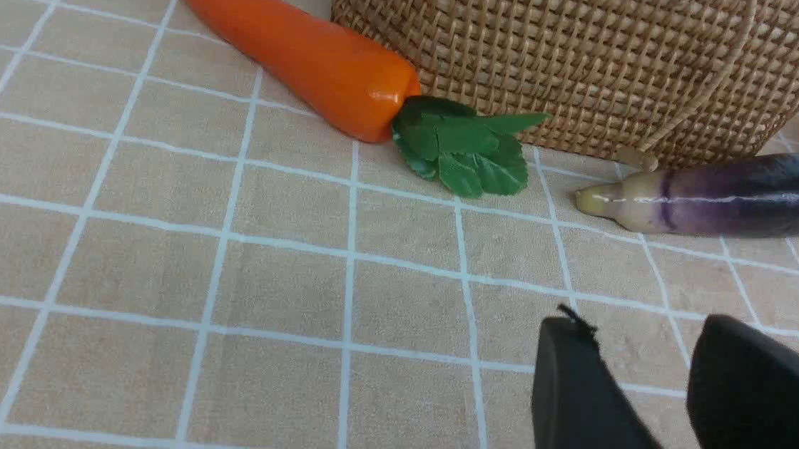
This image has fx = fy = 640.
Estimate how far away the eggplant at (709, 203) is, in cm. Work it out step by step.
Real size ≈ 3.7 cm
Opposite edges: (708, 164), (711, 237)
Size in the image = √((711 − 708)² + (237 − 164)²) = 73 px
Distance from the camera = focal length × real size / size in the image = 640 × 3.7 / 73 = 32.4 cm
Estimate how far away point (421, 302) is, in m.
0.256
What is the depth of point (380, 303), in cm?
24.9
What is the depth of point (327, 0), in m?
0.403
